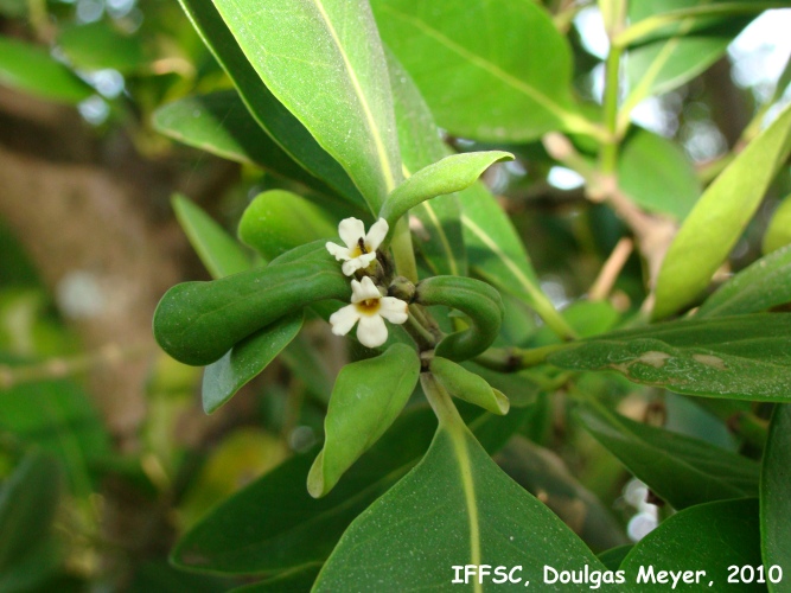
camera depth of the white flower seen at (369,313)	9.3 centimeters
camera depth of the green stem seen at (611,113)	15.9 centimeters
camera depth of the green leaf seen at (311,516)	13.0 centimeters
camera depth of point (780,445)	9.9 centimeters
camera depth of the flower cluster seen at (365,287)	9.1 centimeters
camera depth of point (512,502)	9.7 centimeters
